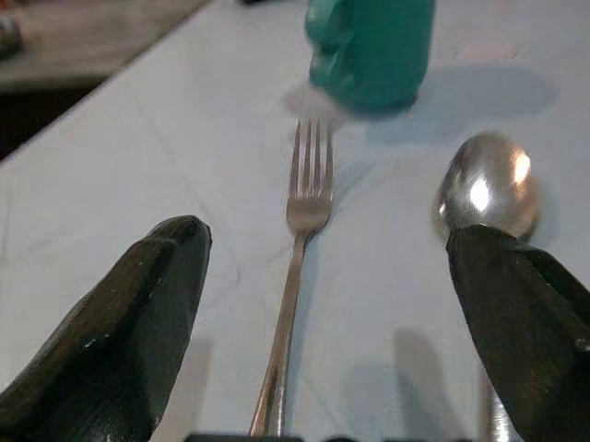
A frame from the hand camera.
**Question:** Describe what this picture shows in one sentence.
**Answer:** Two dark gripper fingers frame a metal fork on a white table, with a metal spoon to the right and a green mug behind.

**Question:** Which of these is closer to the viewer: the spot at pixel column 74, row 242 or the spoon at column 487, row 198?
**Answer:** Of the spot at pixel column 74, row 242 and the spoon at column 487, row 198, the shallower in depth is the spoon at column 487, row 198.

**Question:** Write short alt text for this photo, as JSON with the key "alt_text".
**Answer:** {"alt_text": "A fork, a spoon and a green mug on a white table, seen between two dark gripper fingers"}

**Question:** What is the depth value of the fork at column 292, row 277?
**Answer:** As far as I can tell, the fork at column 292, row 277 is 0.161 m from the camera.

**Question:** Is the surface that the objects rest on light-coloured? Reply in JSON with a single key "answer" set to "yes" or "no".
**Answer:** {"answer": "yes"}

